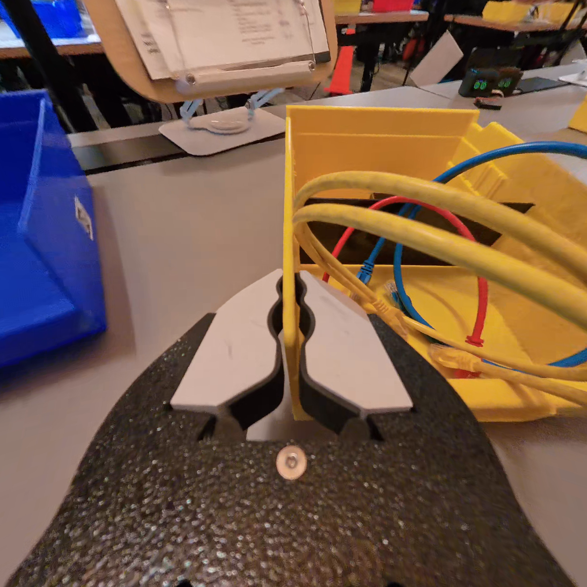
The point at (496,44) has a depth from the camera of 2.395m.
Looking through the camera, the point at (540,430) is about 0.170m away.
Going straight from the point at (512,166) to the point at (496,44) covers 3.648m.
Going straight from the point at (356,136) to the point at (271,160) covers 0.173m.
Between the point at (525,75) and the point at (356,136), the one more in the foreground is the point at (356,136).
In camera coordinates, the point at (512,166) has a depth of 0.213m.
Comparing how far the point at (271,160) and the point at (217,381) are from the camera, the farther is the point at (271,160).
